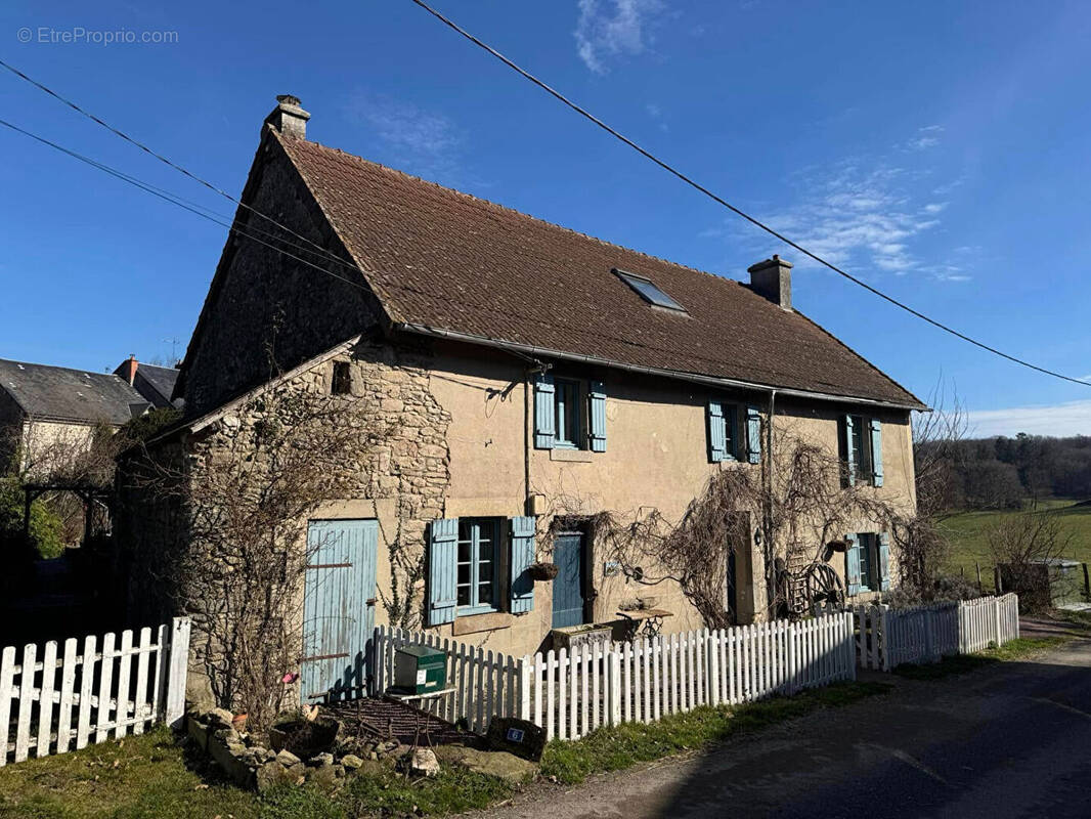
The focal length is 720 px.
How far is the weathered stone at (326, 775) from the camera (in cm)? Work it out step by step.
Opposite edges: (308, 778), (343, 778)
Actual size ≈ 26.8 cm
Apparent size = 343 − 308 = 35 px
Depth = focal length × actual size ÷ apparent size = 720 × 26.8 ÷ 35 = 551.3 cm
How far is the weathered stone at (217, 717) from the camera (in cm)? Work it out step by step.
Opposite edges: (205, 717), (234, 717)
Actual size ≈ 26.3 cm
Apparent size = 234 − 205 = 29 px
Depth = focal length × actual size ÷ apparent size = 720 × 26.3 ÷ 29 = 653.0 cm
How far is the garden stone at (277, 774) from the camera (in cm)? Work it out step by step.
Opposite edges: (255, 776), (293, 776)
Actual size ≈ 29.2 cm
Apparent size = 293 − 255 = 38 px
Depth = focal length × actual size ÷ apparent size = 720 × 29.2 ÷ 38 = 553.3 cm
